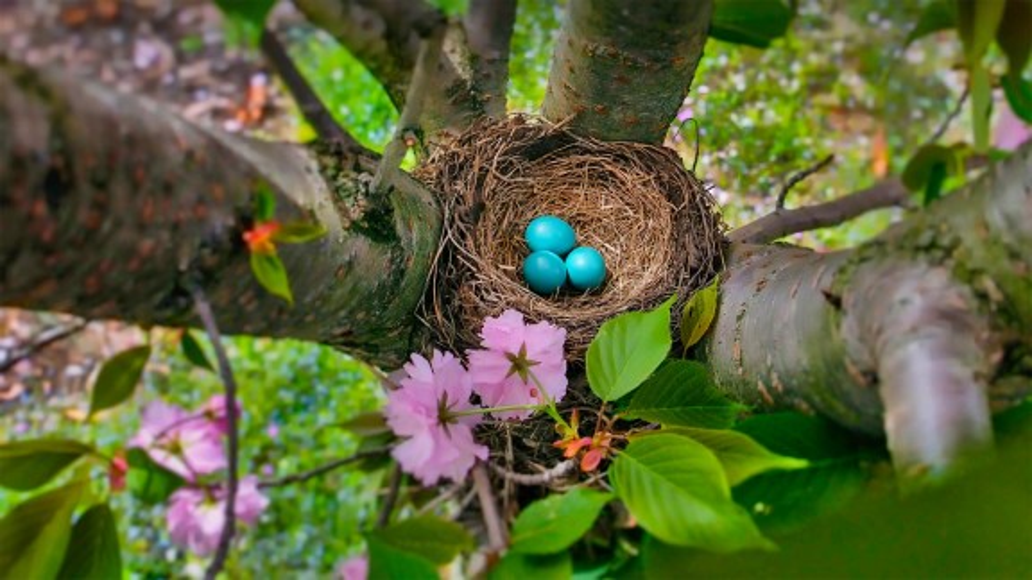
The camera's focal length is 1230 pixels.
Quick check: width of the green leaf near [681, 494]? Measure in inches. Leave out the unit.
1.6

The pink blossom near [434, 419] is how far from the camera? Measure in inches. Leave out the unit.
23.8

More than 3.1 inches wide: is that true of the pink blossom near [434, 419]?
No.

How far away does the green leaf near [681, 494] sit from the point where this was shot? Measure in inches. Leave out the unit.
20.1

